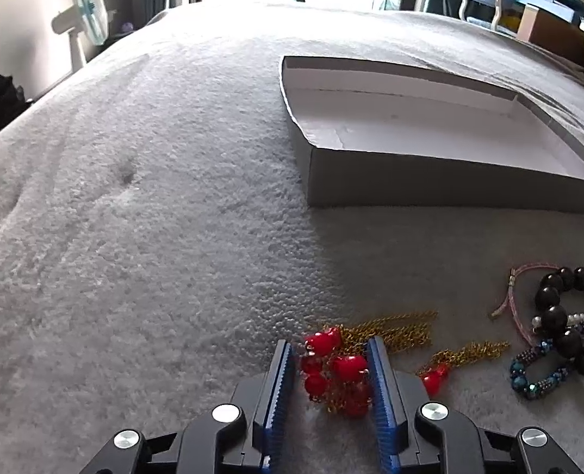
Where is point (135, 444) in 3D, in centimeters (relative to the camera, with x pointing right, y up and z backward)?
(-3.8, -4.6, -6.1)

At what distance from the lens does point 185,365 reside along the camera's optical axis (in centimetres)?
11.4

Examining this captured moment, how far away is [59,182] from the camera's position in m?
0.198

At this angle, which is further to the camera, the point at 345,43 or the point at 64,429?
the point at 345,43

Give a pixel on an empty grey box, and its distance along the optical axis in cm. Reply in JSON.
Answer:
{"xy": [441, 137], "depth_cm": 26.4}

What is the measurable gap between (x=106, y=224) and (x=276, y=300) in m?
0.109

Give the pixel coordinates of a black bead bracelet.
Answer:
(582, 317)

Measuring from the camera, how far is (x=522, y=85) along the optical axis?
468mm

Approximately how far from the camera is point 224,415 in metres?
0.073

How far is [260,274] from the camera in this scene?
0.488 feet

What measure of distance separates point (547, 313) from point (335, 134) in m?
0.190

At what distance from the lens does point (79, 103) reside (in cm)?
29.9

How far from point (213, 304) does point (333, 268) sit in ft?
0.184

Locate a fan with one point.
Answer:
(82,23)

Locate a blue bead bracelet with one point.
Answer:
(539, 371)

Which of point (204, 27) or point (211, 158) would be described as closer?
point (211, 158)

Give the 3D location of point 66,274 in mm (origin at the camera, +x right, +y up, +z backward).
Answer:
(-117, -16, -143)

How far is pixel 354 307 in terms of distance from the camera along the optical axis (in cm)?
13.8

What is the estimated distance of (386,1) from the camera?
2.024 meters

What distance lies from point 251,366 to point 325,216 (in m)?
0.092
